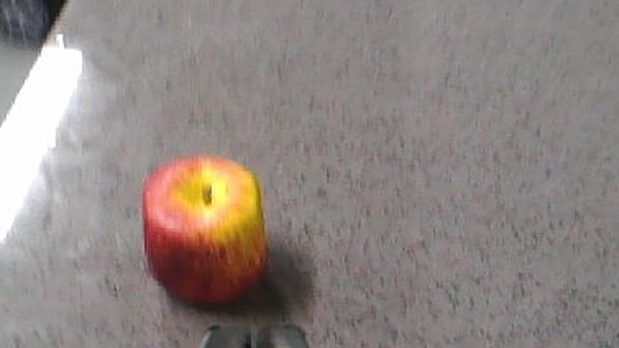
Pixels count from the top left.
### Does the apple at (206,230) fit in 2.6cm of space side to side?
nope

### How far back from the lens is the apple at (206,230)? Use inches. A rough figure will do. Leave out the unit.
16

